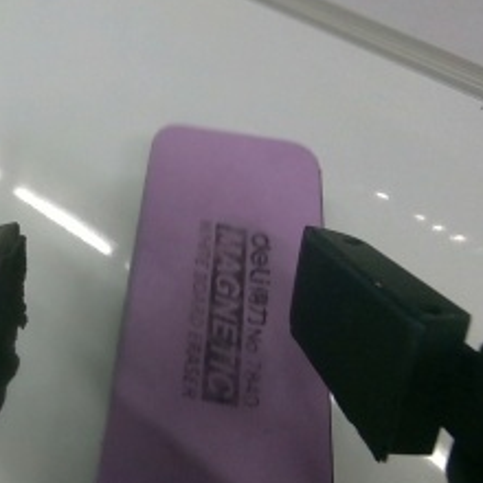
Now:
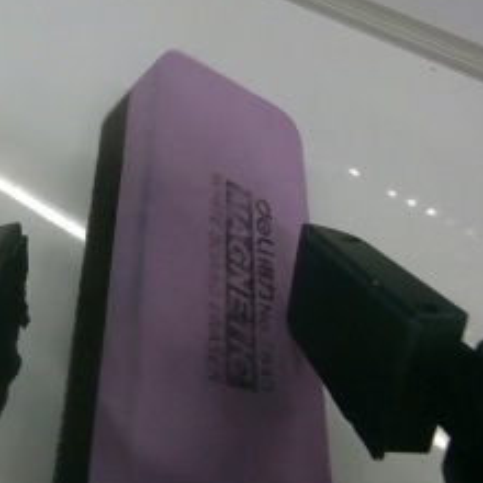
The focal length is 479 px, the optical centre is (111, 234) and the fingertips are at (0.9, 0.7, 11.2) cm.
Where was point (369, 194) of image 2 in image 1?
[397, 218]
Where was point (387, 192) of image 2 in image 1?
[416, 216]
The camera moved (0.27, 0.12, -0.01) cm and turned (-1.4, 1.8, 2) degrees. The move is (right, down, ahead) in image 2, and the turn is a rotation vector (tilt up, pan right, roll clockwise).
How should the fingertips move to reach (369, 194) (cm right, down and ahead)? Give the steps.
Match in image 1: (397, 218)
Lens distortion: small
Without the rotation = (397, 218) rotated by (1.4, -1.8, -2) degrees = (376, 197)
Disparity in x = 376 − 369 = 7 px, too small to triangulate
Depth by eye ≈ 15.8 cm
Right of the camera = (x − centre x) × depth / focal length = (369 − 111) × 15.8 / 479 = 8.5 cm
Down from the camera = (y − centre y) × depth / focal length = (194 − 234) × 15.8 / 479 = -1.3 cm
From the fingertips = (right, down, depth) − fingertips = (8.5, -1.3, 15.8) − (0.9, 0.7, 11.2) = (7.6, -2.0, 4.6) cm
Between the fingers? no
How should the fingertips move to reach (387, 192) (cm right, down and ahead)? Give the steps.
Match in image 1: (416, 216)
Lens distortion: small
Without the rotation = (416, 216) rotated by (1.4, -1.8, -2) degrees = (395, 195)
Disparity in x = 395 − 387 = 8 px, too small to triangulate
Depth by eye ≈ 15.8 cm
Right of the camera = (x − centre x) × depth / focal length = (387 − 111) × 15.8 / 479 = 9.1 cm
Down from the camera = (y − centre y) × depth / focal length = (192 − 234) × 15.8 / 479 = -1.4 cm
From the fingertips = (right, down, depth) − fingertips = (9.1, -1.4, 15.8) − (0.9, 0.7, 11.2) = (8.2, -2.1, 4.6) cm
Between the fingers? no
